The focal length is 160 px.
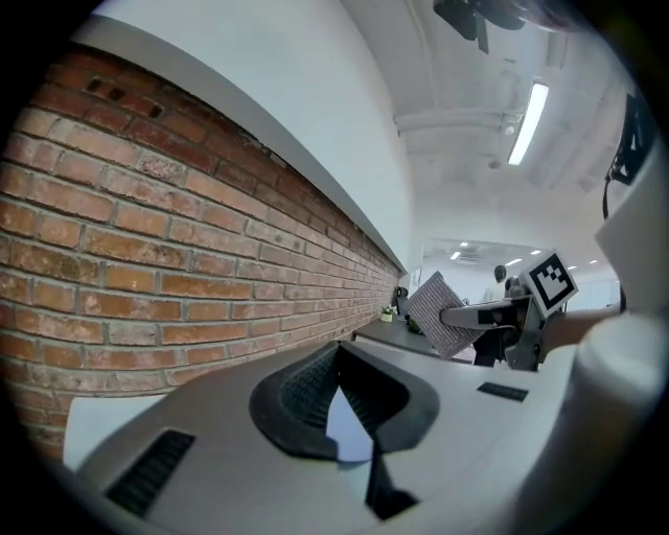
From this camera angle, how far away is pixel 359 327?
46.25 inches

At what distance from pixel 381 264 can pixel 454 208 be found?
2118 mm

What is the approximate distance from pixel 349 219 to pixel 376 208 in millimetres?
166

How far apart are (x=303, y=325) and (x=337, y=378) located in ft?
1.87

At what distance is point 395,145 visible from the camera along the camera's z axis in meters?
1.21

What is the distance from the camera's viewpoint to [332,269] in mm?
780

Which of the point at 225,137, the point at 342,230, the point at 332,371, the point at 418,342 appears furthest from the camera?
the point at 418,342

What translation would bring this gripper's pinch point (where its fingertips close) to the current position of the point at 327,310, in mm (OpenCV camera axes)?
(-41, 170, 665)

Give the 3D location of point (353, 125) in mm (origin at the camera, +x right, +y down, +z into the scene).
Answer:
(84, -604, 540)

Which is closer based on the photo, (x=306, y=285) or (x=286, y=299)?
(x=286, y=299)

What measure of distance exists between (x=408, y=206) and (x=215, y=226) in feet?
7.08

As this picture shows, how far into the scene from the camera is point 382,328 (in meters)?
1.24

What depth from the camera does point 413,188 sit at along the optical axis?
2.53 meters

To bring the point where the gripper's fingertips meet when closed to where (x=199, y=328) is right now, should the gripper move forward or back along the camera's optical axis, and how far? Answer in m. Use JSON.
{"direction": "forward", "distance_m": 0.186}

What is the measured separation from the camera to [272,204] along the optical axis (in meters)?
0.45

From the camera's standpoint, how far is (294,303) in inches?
22.52

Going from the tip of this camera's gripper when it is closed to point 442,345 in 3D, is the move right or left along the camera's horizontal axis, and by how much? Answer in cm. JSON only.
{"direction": "right", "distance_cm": 15.9}

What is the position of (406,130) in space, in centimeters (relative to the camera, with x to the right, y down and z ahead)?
(75.7, -144.2, 126.4)

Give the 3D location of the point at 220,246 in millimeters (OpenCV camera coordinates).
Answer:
(-279, -50, 335)

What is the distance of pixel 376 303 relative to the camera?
152.5cm

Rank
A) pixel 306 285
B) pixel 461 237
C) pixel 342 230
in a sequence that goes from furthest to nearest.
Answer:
1. pixel 461 237
2. pixel 342 230
3. pixel 306 285

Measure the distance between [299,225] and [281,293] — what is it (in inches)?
9.86

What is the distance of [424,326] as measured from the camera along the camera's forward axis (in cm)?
22.6

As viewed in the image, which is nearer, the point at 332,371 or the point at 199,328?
the point at 332,371

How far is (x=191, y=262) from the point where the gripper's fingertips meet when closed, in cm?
37.2

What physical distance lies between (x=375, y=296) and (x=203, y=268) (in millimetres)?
1383
